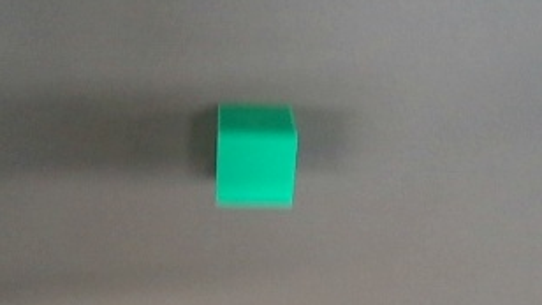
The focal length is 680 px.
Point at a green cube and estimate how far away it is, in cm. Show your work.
Location: (256, 175)
Edges: (256, 106), (256, 207)
Apparent size = 207 - 106 = 101 px
True size: about 4.8 cm
Depth = focal length * true size / apparent size = 680 * 4.8 / 101 = 32.3 cm
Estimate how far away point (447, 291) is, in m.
0.382
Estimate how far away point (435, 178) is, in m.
0.348
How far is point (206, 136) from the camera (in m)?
0.334
